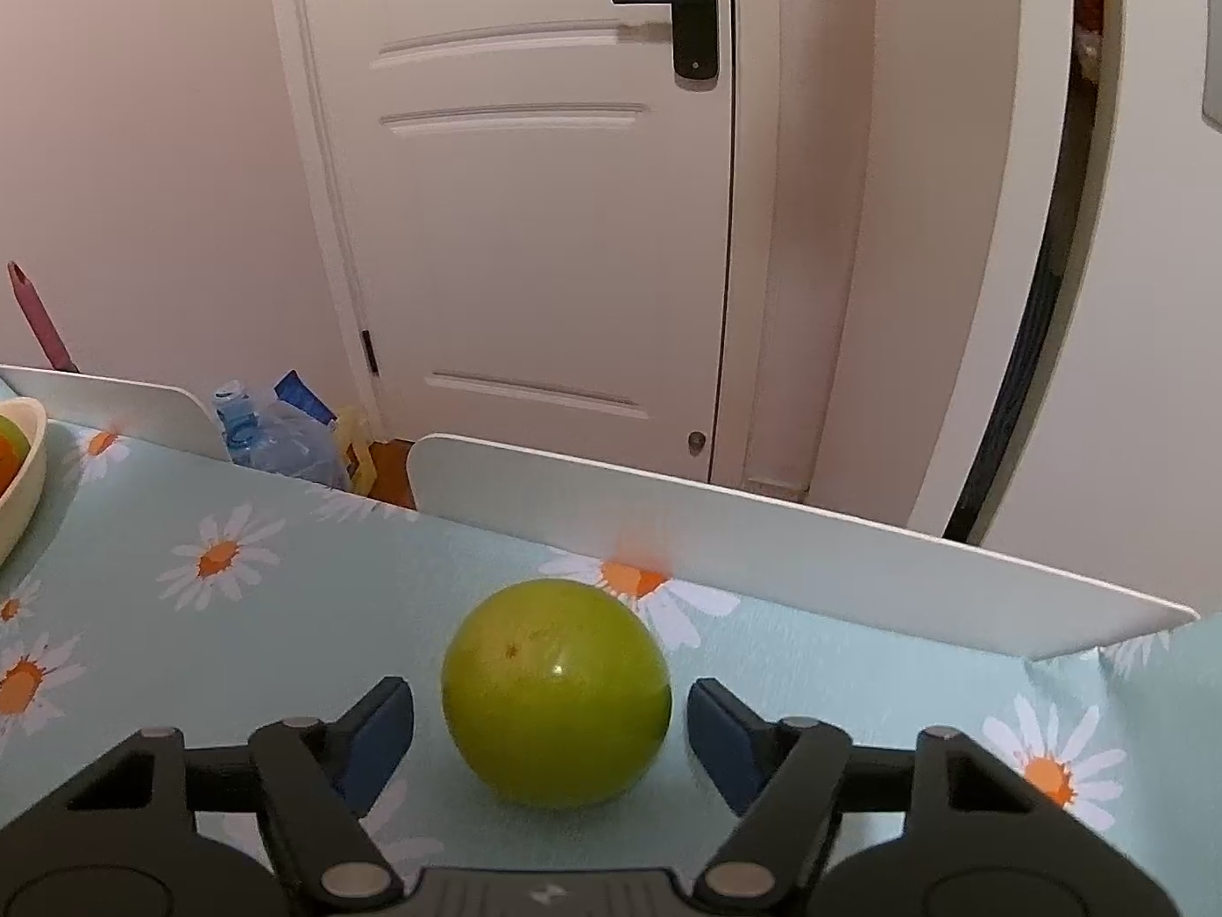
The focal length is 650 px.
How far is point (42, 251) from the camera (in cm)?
66.0
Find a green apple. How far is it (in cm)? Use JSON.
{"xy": [554, 694], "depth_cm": 12.7}
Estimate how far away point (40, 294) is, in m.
0.685
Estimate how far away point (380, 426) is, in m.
1.538
